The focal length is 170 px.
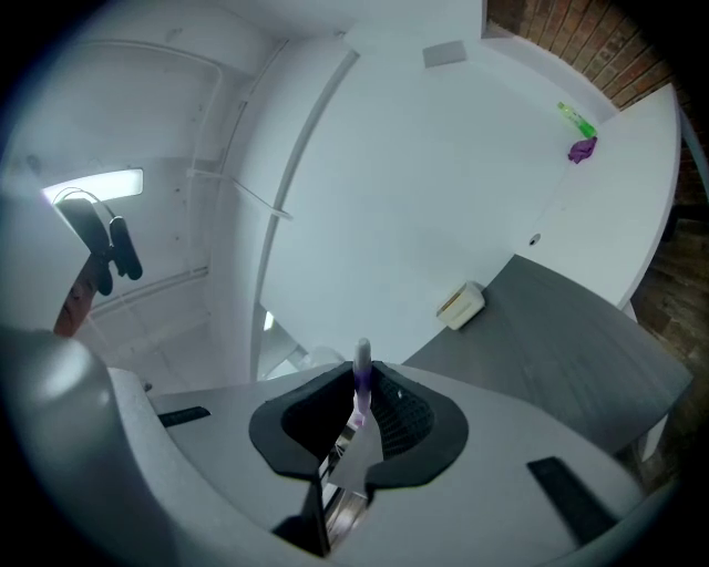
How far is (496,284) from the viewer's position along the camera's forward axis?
59.6 cm

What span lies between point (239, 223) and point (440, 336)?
1.70m

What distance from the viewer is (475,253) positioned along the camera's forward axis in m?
0.64

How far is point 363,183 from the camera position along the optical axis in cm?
75.3

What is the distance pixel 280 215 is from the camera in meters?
1.01

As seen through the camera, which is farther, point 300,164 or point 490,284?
point 300,164

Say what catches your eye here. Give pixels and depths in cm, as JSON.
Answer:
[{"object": "toothbrush", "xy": [362, 381], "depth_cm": 9.6}]

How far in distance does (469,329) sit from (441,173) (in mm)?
660

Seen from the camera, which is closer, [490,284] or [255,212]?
[490,284]

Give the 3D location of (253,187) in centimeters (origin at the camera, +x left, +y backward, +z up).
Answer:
(80.0, -102.2, 69.9)

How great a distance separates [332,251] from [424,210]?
1.755ft

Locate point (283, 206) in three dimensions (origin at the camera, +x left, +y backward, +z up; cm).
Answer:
(52.1, -100.7, 50.3)

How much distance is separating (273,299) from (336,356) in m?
0.74

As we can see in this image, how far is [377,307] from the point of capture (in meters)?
0.93

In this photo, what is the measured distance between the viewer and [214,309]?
83.80 inches

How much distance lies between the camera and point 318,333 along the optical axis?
4.018ft

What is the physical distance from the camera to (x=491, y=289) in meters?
0.61

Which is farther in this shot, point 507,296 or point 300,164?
point 300,164
